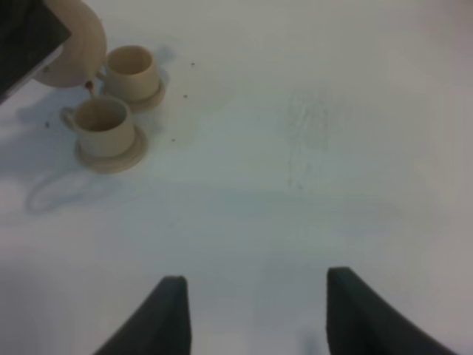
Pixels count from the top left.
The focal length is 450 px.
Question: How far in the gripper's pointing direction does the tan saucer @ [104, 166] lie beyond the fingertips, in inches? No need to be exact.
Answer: 13 in

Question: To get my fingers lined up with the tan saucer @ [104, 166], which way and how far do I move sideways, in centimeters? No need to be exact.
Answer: left: 13 cm

